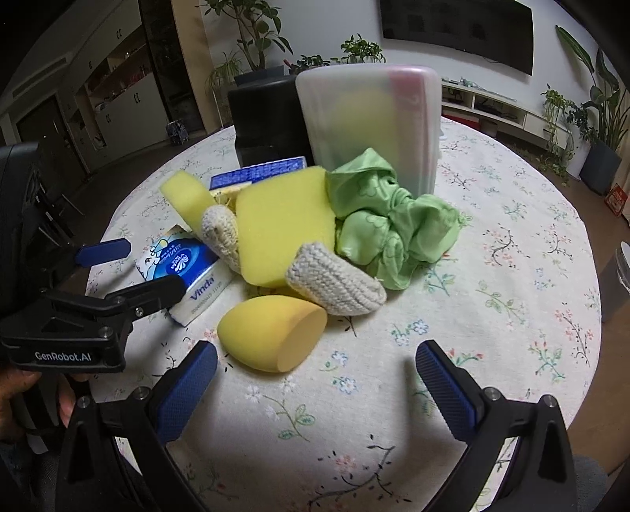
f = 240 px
What is the true 3D distance from the upturned translucent plastic bin near column 370, row 118 to the black container near column 266, row 118 in mm? Answer in JSON.
Answer:
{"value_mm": 86}
Would you say the black container near column 266, row 118 is behind the upturned translucent plastic bin near column 370, row 118, depth-wise, from the camera's view? Answer in JSON.
Answer:
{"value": true}
Calculate the distance from point column 297, row 222 to the green cloth near column 390, row 225. In mm, please. Answer in JSON.
Answer:
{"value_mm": 52}
So how far is the yellow egg-shaped sponge near column 272, row 333 from point column 523, row 277 in mm? Answer in JSON.
Answer:
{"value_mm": 187}
